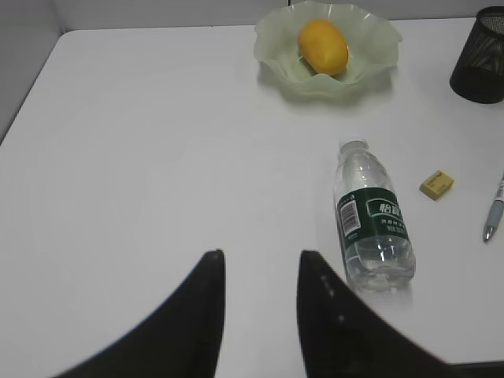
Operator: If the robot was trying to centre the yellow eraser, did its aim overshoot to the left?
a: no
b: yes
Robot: b: yes
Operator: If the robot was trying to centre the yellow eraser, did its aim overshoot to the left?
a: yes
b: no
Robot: a: yes
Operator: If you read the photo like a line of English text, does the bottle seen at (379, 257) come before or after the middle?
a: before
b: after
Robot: b: after
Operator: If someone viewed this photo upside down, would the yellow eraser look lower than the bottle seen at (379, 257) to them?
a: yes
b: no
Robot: a: yes
